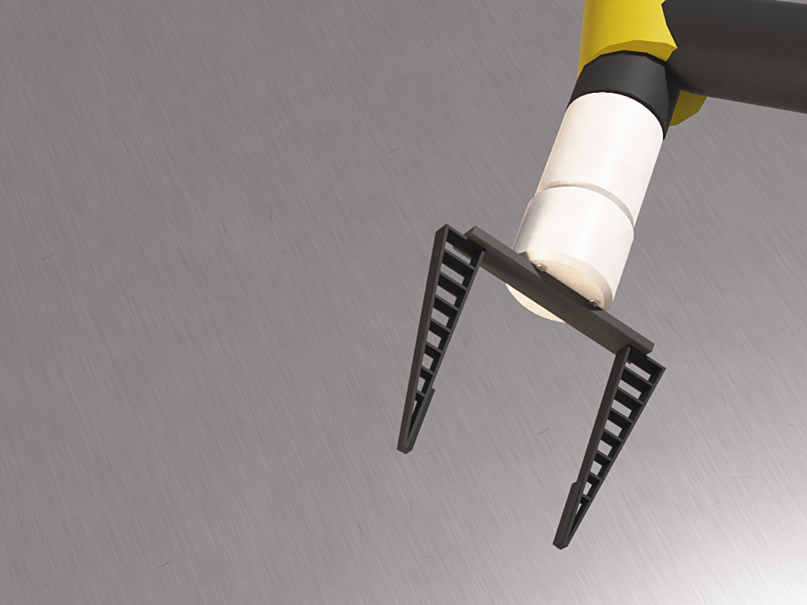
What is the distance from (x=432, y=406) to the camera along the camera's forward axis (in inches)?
73.09

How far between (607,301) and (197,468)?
907mm

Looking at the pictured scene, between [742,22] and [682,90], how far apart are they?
0.065 meters

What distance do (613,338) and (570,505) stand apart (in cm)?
10.1

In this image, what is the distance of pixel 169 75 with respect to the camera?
2108mm

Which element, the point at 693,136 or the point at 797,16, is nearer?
the point at 797,16

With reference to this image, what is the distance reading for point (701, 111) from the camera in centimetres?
208.6

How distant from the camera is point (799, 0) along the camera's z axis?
218.7 cm

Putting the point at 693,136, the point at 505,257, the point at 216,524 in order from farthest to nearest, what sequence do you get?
the point at 693,136, the point at 216,524, the point at 505,257

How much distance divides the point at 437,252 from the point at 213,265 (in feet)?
3.379

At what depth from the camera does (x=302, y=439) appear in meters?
1.833

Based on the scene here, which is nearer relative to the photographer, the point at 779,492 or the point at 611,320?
the point at 611,320

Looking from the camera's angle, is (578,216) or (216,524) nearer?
(578,216)

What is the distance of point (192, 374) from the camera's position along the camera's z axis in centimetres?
187.5

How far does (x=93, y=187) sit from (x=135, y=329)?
0.628 feet

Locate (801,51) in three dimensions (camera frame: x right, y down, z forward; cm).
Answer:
(20.3, -12.8, 97.3)

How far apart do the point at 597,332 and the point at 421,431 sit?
86.8 centimetres

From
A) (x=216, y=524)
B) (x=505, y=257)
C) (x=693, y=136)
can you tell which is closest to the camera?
(x=505, y=257)

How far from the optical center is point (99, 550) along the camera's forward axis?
1760 mm

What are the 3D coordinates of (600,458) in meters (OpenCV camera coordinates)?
(0.098, 0.078, 0.951)

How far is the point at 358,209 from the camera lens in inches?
78.73

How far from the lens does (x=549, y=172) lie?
3.284ft

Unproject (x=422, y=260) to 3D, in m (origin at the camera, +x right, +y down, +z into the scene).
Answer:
(0.020, -0.043, 1.961)
